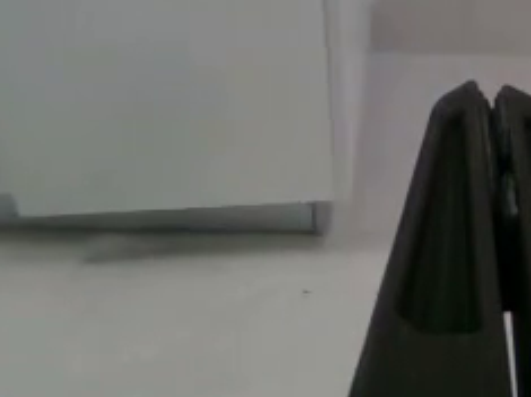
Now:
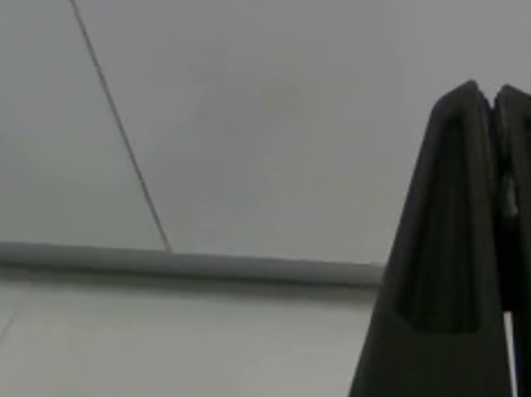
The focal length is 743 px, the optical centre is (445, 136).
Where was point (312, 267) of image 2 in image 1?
[158, 220]
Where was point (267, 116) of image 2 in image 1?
[100, 67]
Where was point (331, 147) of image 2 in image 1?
[157, 94]
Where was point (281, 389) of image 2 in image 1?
[126, 320]
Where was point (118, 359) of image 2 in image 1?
out of view
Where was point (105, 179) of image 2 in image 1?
out of view
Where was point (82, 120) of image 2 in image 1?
out of view
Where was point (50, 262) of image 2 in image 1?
out of view
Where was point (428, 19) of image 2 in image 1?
out of view
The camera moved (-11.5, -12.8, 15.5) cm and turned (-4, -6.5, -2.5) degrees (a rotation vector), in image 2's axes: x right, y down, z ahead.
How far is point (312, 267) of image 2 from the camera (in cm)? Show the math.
Match in image 1: (158, 220)
Lens distortion: small
Corrected for the turn = (158, 220) rotated by (4, 6.5, 2.5) degrees = (250, 155)
Parallax in y = 155 − 267 = -112 px
Pixels from centre = 155 − 136 = 19 px
Depth = (focal length × move down − pixels from centre × move ahead) / parallax = (743 × (-12.8) − 19 × 15.5) / (-112) = (-9510.4 − 294.5) / (-112) = -9804.9 / (-112) = 87.5 cm
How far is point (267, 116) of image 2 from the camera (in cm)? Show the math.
Match in image 1: (100, 67)
Lens distortion: small
Corrected for the turn = (100, 67) rotated by (4, 6.5, 2.5) degrees = (199, 6)
Parallax in y = 6 − 116 = -110 px
Pixels from centre = 6 − 136 = -130 px
Depth = (focal length × move down − pixels from centre × move ahead) / parallax = (743 × (-12.8) − (-130) × 15.5) / (-110) = (-9510.4 − (-2015)) / (-110) = -7495.4 / (-110) = 68.1 cm
